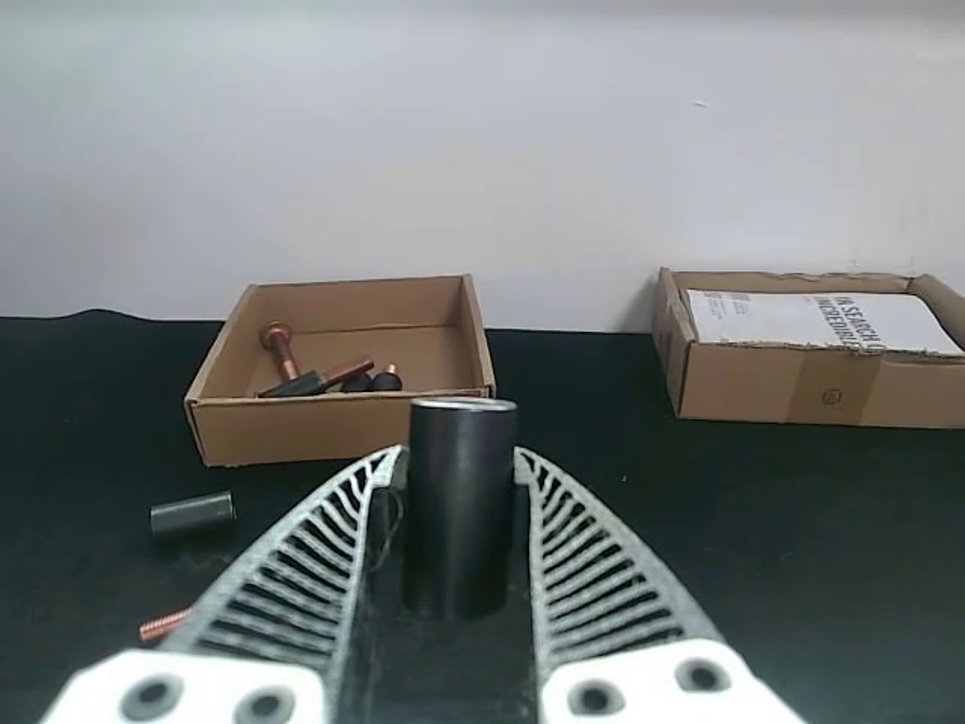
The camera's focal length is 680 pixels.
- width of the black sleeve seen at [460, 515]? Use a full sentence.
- A gripper closing on the black sleeve seen at [460, 515] needs an opening of about 19 millimetres.
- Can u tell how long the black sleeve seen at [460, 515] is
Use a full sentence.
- The actual length of the black sleeve seen at [460, 515] is close to 38 millimetres.
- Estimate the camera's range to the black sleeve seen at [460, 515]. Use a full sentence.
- From the lens, the black sleeve seen at [460, 515] is about 119 millimetres away.
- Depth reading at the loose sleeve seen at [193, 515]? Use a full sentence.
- The loose sleeve seen at [193, 515] sits 320 millimetres from the camera.
